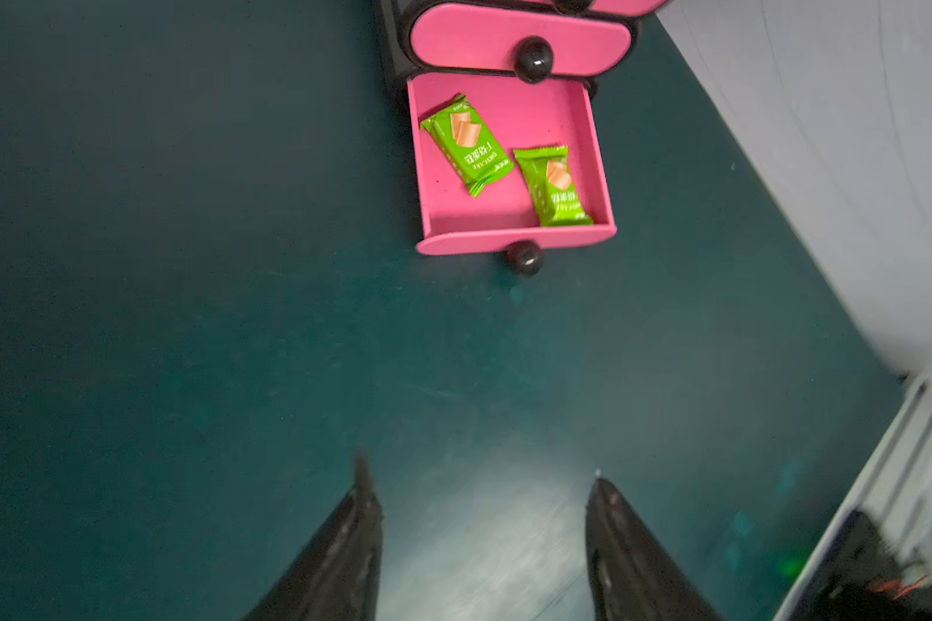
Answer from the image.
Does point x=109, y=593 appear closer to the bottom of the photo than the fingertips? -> Yes.
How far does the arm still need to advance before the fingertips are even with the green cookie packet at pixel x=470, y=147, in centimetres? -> Approx. 28 centimetres.
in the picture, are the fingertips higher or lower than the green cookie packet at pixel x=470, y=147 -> In the picture, the fingertips appear lower than the green cookie packet at pixel x=470, y=147.
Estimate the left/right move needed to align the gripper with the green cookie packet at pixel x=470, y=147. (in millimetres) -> Best guess: 12 millimetres to the left.
